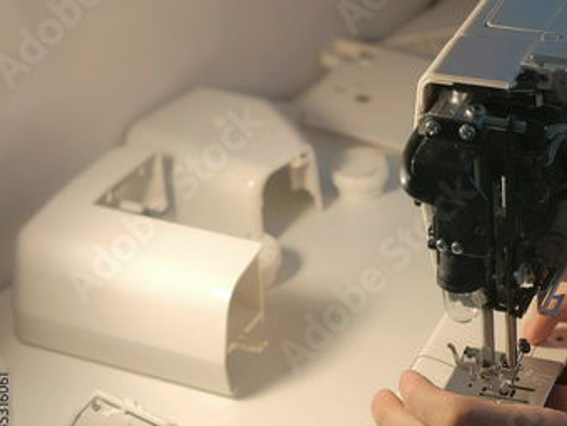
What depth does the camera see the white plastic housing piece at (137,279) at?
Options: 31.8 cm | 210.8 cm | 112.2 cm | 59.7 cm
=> 112.2 cm
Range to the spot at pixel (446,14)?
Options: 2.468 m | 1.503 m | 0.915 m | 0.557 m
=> 1.503 m
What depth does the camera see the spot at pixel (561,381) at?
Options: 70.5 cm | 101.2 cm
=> 101.2 cm
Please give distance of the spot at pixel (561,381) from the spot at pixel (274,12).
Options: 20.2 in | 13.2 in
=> 20.2 in
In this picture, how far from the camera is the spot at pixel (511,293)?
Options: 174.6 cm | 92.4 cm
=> 92.4 cm
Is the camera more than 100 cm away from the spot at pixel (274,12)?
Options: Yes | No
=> Yes
